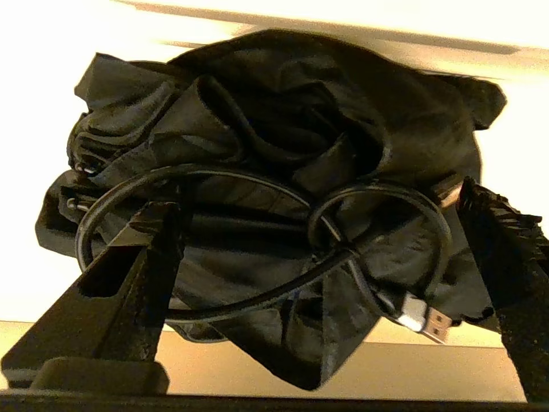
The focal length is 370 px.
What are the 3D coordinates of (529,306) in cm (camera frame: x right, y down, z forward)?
(6.0, 2.4, 8.2)

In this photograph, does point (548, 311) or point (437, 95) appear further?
point (437, 95)

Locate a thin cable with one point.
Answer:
(253,301)

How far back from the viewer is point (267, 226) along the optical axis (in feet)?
0.48

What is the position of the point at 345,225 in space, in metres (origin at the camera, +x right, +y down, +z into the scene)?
(0.029, 0.008, 0.148)

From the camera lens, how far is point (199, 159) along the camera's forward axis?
0.433 ft

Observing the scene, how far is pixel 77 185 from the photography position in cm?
14.2

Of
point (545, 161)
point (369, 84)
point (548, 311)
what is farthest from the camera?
point (545, 161)

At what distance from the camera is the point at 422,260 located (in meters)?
0.16

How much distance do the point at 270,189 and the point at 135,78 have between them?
60 mm

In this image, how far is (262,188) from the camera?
5.53 inches

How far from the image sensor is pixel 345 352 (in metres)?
0.17

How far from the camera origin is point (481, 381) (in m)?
0.23

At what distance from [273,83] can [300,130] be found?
20mm

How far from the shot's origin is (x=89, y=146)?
13.9 centimetres

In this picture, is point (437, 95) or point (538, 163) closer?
point (437, 95)

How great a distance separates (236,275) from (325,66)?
8.4cm

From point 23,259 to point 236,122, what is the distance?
16.8cm
